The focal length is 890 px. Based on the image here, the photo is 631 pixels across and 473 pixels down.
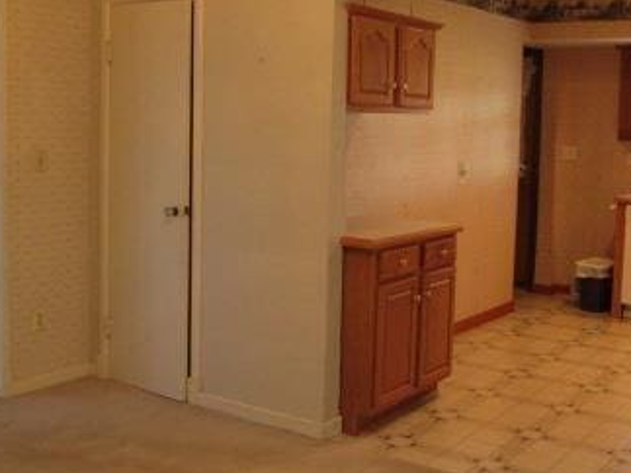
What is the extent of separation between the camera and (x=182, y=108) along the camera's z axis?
4443 mm

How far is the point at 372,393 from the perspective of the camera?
409cm

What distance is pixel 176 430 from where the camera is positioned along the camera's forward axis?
13.7 ft

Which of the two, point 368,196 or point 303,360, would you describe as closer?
point 303,360

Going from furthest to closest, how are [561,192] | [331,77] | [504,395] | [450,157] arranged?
[561,192]
[450,157]
[504,395]
[331,77]

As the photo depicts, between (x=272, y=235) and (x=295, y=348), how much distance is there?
0.54m

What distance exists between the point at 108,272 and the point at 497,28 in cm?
321

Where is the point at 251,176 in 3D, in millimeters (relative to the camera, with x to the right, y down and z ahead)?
(-304, -286, 4217)

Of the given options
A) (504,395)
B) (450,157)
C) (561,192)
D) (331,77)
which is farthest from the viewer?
(561,192)

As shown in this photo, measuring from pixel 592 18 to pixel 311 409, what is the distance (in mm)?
3966

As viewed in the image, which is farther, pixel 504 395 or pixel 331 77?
pixel 504 395

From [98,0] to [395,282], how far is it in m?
2.22

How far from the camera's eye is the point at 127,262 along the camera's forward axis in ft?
15.7

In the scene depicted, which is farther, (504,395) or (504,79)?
(504,79)

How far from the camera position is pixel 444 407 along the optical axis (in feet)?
14.9

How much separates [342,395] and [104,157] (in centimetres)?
185

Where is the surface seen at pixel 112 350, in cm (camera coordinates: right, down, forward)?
(-110, 62, 494)

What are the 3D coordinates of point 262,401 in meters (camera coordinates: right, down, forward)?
(-0.25, 0.78, 4.30)

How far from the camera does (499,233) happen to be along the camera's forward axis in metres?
6.51

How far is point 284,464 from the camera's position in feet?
12.4

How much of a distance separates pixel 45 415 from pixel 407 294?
1825 mm

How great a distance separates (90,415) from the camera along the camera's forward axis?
14.4 feet

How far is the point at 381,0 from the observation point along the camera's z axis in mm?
4791
